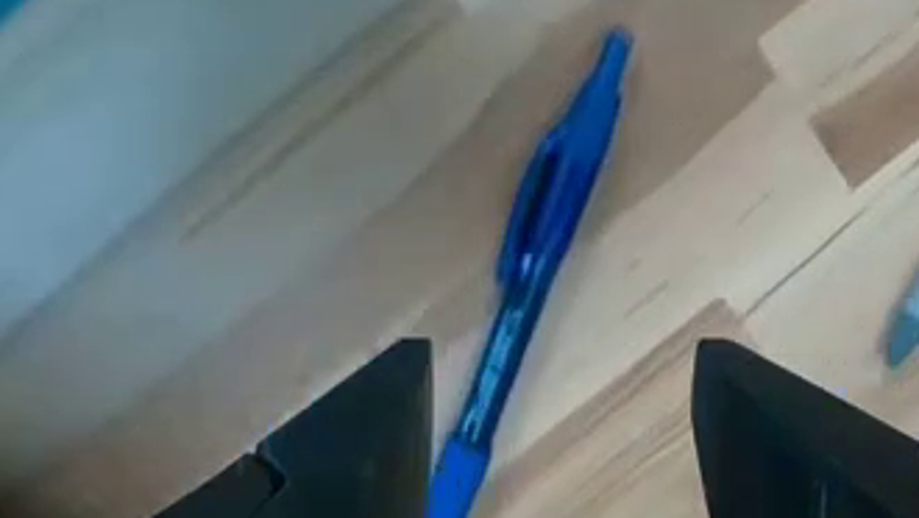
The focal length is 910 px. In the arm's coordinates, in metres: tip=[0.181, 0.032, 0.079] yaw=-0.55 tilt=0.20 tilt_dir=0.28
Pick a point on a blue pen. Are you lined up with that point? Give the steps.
Blue pen: at (575, 148)
Spot straight below the gripper: (484, 228)
Error right in the image ≈ 0.020 m
Error up in the image ≈ 0.018 m
Image right, in the arm's axes = (cos(yaw), sin(yaw)) = (cos(-0.55), sin(-0.55)) = (0.853, -0.523)
Image up, in the arm's axes = (-sin(yaw), cos(yaw)) = (0.523, 0.853)
Move = error right × image right + error up × image up = 0.020 × (0.853, -0.523) + 0.018 × (0.523, 0.853) = (0.026, 0.005) m
New position = tip + move = (0.181, 0.032) + (0.026, 0.005) = (0.207, 0.037) m
Length of the move = √(0.026² + 0.005²) = 0.026 m
Lined up (within 0.02 m)? 0.026 ≥ 0.02, so no
